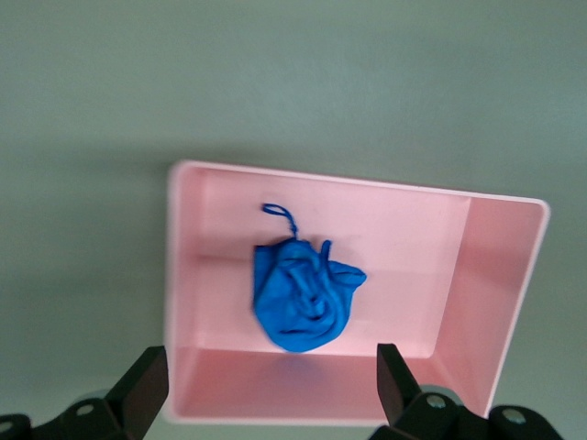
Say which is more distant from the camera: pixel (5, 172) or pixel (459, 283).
Pixel (459, 283) sits farther back.

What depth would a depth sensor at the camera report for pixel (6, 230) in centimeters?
I'd say 35.9 cm.

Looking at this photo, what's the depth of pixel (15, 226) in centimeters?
Pixel (15, 226) sits about 35.9 cm away.

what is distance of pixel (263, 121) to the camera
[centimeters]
Looks like 35.4 cm.

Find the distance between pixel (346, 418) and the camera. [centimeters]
Approximately 34.7 cm.

